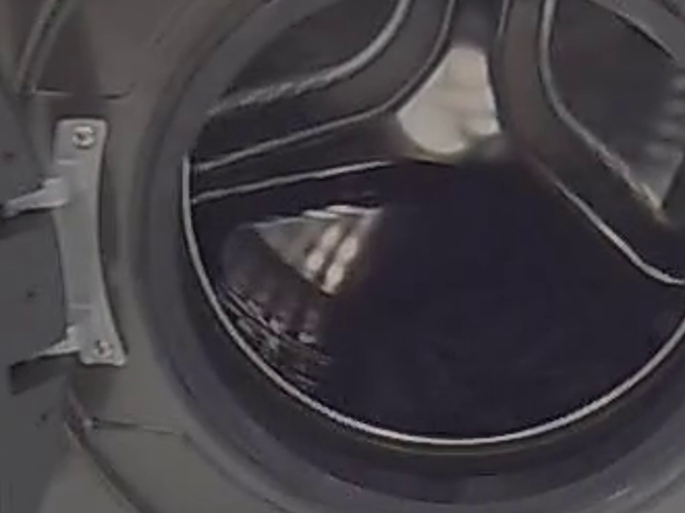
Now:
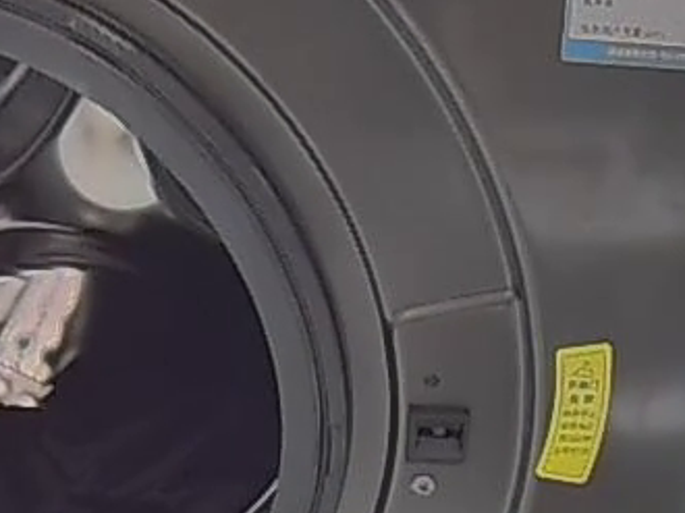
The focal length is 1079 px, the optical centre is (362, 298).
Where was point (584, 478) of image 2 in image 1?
out of view
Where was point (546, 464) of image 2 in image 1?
out of view
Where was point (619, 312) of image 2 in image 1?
out of view
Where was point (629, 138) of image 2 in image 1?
out of view
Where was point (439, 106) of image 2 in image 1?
out of view
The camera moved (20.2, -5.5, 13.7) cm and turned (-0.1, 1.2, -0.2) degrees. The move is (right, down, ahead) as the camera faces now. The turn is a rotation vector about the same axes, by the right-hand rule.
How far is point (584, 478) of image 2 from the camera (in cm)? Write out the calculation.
Match in image 1: out of view, so can't triangulate
Depth ≈ 37.2 cm
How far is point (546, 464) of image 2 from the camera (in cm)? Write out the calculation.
Match in image 1: out of view, so can't triangulate
Depth ≈ 37.0 cm
